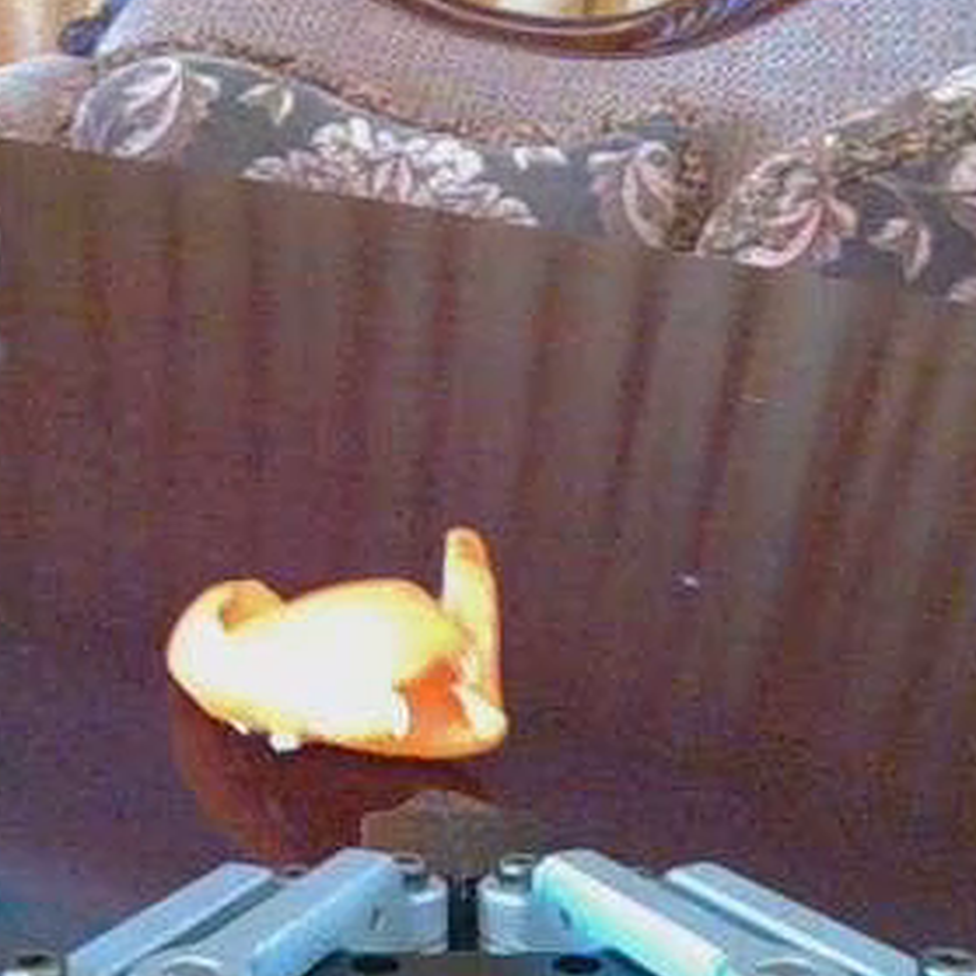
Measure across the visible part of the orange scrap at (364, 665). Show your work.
Actual size ≈ 5.7 cm
Opposite edges: (193, 705), (500, 635)
Size in the image = √((500 − 193)² + (705 − 635)²) = 315 px
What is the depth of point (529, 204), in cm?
143.3
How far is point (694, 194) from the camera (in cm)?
145.0
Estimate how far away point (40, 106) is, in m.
1.562
